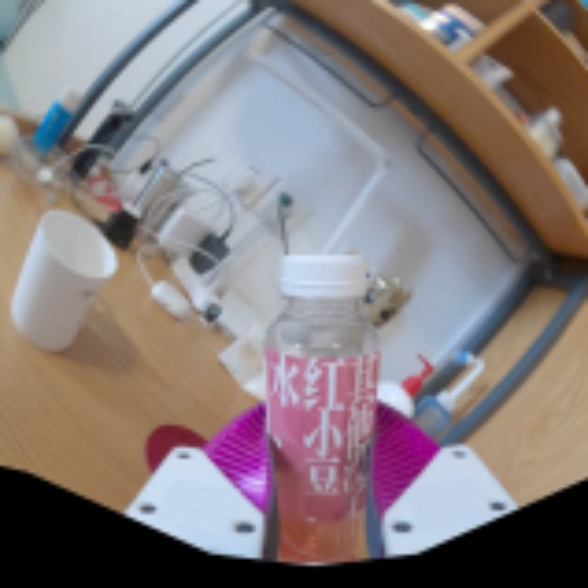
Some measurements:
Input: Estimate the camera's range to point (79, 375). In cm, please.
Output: 21.9 cm.
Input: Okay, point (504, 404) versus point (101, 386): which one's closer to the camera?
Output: Point (101, 386).
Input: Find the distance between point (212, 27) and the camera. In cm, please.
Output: 52.8 cm.
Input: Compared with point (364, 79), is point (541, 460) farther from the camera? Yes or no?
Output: No.
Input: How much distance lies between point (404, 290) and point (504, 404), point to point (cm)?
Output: 26.4 cm.
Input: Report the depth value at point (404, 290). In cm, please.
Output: 46.9 cm.
